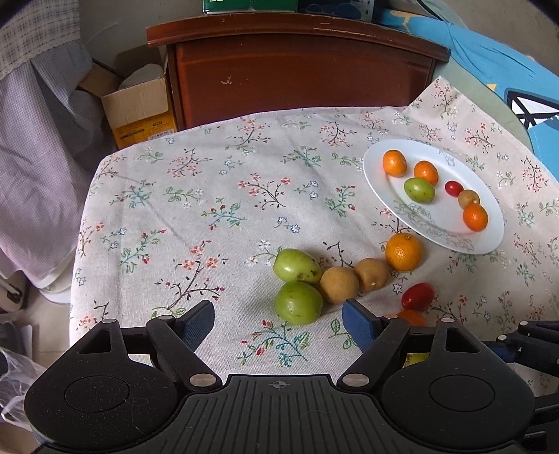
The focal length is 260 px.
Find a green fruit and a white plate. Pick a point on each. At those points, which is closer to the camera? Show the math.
Green fruit: at (297, 303), depth ≈ 16.5 cm
White plate: at (437, 221), depth ≈ 24.8 cm
Compare the depths: 16.5 < 24.8
Answer: green fruit
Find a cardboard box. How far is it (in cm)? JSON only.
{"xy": [138, 112], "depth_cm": 38.2}
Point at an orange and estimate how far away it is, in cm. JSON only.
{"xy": [404, 249], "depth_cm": 19.8}
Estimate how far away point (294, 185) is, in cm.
26.9
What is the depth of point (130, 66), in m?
0.497
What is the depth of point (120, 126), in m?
0.397
